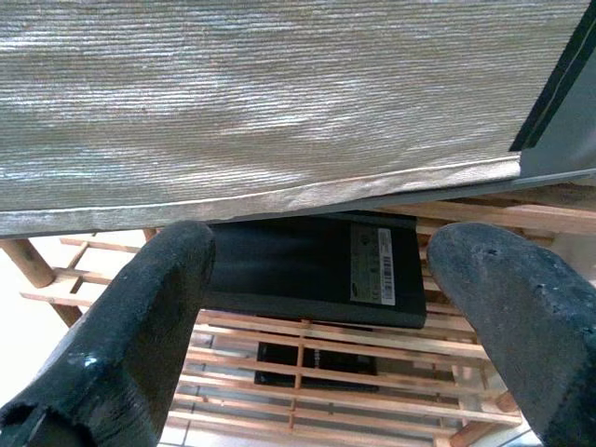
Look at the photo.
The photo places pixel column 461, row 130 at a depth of 19.2 centimetres.
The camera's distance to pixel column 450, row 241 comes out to 9.2 centimetres.
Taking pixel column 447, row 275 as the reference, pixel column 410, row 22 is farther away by 5.5 centimetres.
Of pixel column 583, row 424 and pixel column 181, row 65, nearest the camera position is pixel column 583, row 424.
